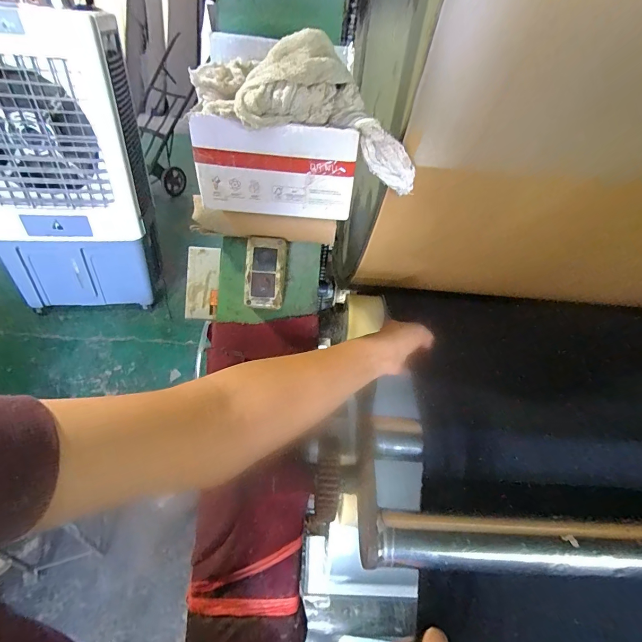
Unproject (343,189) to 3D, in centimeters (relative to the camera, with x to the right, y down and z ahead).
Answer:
(2.1, -12.7, 34.7)

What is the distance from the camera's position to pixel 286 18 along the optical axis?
1.137 feet

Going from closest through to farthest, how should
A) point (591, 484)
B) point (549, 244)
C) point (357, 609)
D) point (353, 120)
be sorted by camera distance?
point (353, 120), point (591, 484), point (549, 244), point (357, 609)

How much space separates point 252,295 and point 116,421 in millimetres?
191

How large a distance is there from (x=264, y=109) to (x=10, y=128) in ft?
6.624

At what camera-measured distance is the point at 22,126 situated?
1.621m

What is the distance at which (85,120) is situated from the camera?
5.367 ft

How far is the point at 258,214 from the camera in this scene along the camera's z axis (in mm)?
369

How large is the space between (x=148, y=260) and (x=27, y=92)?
91.3cm

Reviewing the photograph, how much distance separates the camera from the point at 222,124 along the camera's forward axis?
308mm

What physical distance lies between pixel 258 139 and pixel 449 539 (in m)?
0.410

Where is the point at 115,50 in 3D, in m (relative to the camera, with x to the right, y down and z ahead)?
(-0.917, -1.212, 1.612)

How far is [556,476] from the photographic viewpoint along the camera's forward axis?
0.411 m

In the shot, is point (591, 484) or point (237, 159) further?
point (591, 484)

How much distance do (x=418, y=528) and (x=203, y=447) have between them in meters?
0.226

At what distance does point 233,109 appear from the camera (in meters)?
0.294

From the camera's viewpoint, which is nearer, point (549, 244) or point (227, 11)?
point (227, 11)

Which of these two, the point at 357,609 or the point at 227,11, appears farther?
the point at 357,609

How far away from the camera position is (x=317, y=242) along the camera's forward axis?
0.423 meters

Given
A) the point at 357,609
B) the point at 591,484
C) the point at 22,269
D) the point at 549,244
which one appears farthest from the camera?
the point at 22,269

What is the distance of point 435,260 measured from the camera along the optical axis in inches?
24.73

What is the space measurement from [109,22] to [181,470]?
2041mm

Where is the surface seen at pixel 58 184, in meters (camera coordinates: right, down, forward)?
(-1.297, -0.673, 1.782)
